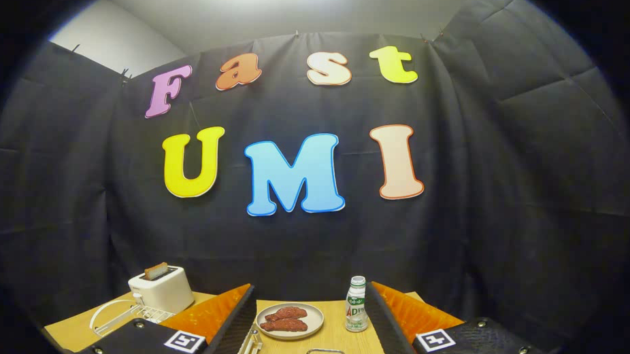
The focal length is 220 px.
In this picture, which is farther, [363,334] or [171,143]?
[171,143]

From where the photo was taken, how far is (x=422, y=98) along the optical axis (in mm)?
763

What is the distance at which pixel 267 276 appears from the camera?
700 millimetres

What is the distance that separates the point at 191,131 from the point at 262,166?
1.212 feet

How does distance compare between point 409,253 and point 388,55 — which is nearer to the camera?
point 409,253

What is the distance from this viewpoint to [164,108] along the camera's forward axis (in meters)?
0.811

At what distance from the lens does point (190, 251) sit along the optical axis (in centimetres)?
71.8

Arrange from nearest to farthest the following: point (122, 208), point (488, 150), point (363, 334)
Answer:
point (363, 334), point (488, 150), point (122, 208)

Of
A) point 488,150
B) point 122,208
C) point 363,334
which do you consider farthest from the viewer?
point 122,208

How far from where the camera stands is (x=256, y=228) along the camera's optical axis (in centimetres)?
72.6

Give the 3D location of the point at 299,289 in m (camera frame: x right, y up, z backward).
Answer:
(-0.057, -0.449, -0.688)

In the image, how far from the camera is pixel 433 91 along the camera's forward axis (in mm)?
762

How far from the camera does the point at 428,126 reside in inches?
29.19

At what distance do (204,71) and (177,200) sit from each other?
679 mm

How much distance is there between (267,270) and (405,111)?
836 mm

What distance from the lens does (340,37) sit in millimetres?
836

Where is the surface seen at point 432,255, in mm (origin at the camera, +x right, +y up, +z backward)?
(426, -312, -676)

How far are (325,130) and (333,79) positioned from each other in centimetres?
26.2

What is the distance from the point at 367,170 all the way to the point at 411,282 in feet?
1.626

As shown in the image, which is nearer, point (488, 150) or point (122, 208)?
point (488, 150)

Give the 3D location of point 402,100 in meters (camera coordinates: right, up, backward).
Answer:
(0.332, 0.347, -0.767)

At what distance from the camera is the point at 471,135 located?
673 mm

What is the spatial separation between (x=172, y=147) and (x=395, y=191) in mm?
883
